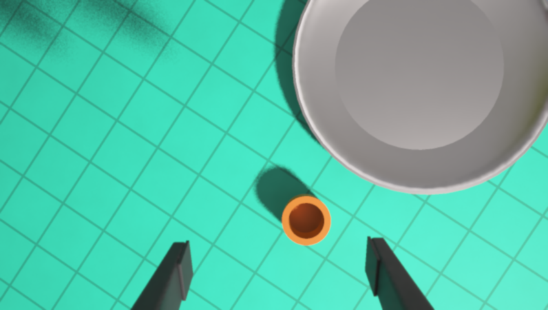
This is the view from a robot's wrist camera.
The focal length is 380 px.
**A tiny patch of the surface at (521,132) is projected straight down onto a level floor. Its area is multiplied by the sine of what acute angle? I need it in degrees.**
62°.

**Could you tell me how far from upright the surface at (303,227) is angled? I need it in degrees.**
90°.

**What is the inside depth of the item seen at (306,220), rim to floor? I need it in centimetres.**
2 centimetres.

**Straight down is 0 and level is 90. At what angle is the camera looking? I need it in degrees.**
2°.

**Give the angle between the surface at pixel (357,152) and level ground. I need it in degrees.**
22°.

